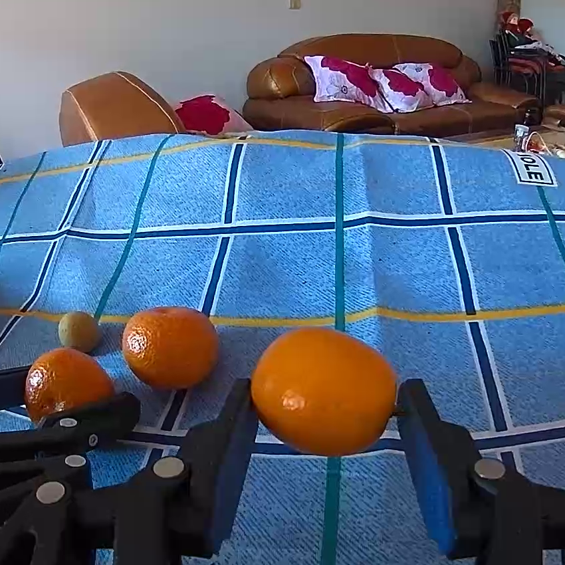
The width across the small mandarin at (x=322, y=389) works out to 4 centimetres.
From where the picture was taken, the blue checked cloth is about 21 centimetres away.
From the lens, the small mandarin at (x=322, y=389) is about 10 centimetres away.
